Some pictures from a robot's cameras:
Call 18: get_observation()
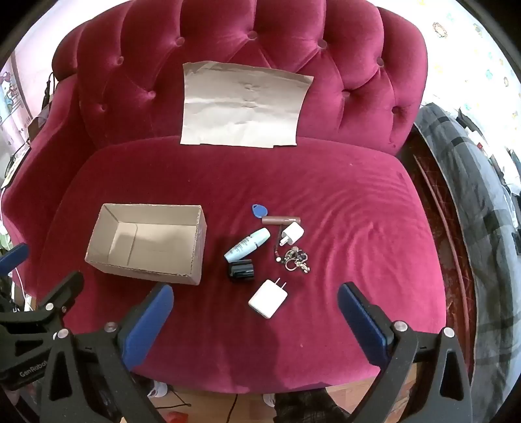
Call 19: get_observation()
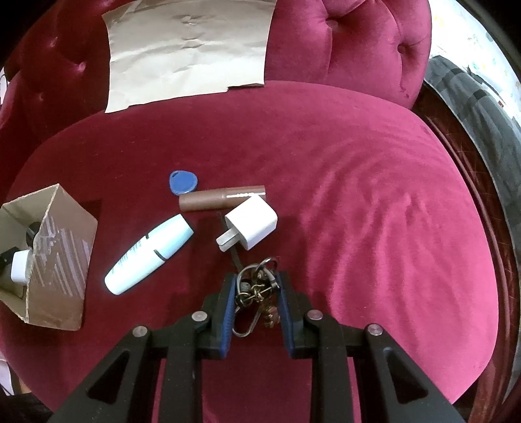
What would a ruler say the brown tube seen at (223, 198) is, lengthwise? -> 7.3 cm
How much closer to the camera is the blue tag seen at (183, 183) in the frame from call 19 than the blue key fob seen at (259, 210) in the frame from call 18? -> 21.1 cm
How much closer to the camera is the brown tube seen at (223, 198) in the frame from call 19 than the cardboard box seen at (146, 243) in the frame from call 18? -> 18.4 cm
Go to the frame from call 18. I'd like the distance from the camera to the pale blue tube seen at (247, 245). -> 34.1 cm
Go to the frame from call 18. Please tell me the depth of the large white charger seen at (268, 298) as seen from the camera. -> 29.8 cm
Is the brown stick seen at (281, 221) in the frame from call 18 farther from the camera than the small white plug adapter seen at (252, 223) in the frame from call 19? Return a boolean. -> true
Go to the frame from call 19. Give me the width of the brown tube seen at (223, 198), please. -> 1.8 cm
